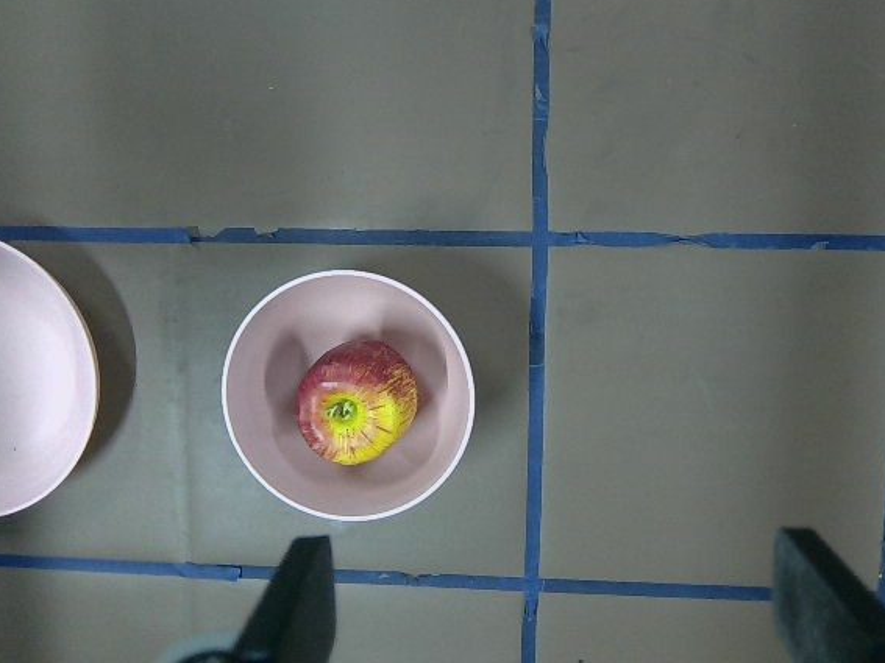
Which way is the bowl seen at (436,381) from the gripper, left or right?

Left.

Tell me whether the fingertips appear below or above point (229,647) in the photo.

Above.

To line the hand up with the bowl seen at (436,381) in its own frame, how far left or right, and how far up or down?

5.3 cm to the left, then 3.4 cm down.

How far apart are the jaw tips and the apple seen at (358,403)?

About 27.0 cm.

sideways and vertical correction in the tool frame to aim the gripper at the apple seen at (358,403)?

9.1 cm to the left, then 3.1 cm down.

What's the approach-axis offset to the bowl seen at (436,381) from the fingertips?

About 32.2 cm.

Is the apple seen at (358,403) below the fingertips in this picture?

No.

